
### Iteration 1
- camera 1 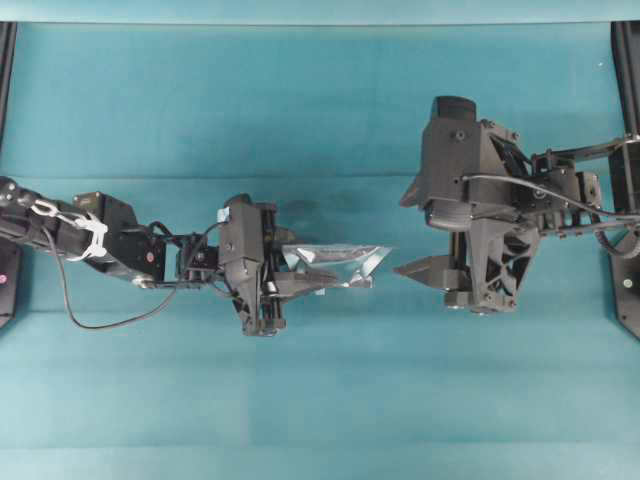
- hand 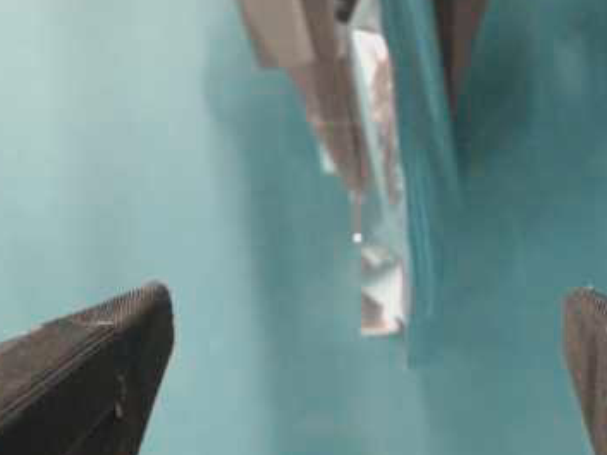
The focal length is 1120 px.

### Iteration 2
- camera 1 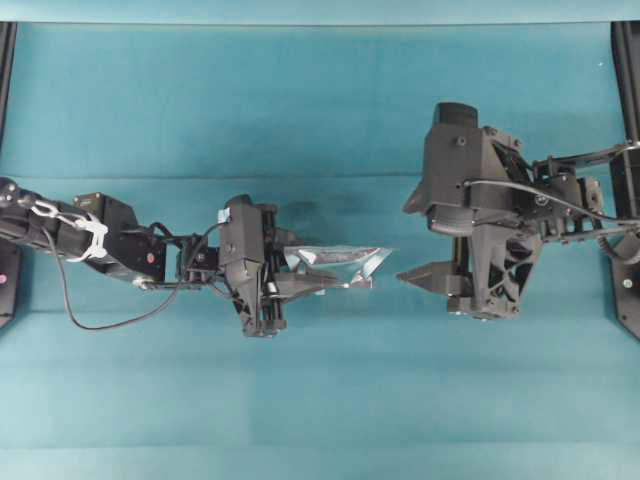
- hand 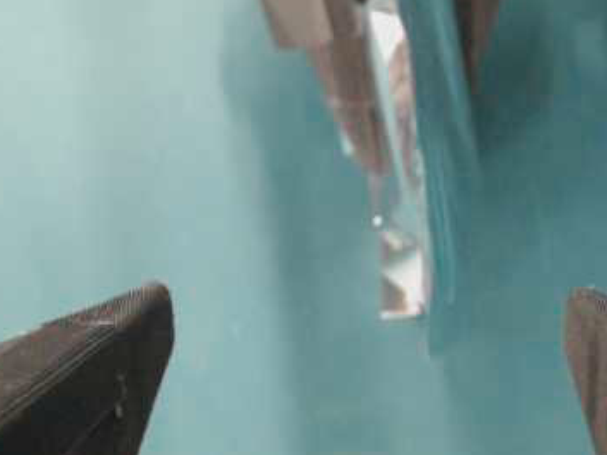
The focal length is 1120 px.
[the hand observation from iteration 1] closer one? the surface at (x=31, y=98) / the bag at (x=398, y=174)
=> the bag at (x=398, y=174)
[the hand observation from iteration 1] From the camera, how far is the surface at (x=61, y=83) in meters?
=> 0.409m
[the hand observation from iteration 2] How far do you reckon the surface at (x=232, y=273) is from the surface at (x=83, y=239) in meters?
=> 0.054m
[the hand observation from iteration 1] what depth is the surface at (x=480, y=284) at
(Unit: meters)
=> 0.393m
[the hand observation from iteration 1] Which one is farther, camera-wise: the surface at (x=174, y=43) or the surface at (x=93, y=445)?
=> the surface at (x=174, y=43)
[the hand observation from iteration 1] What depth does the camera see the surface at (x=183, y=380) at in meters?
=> 0.391m
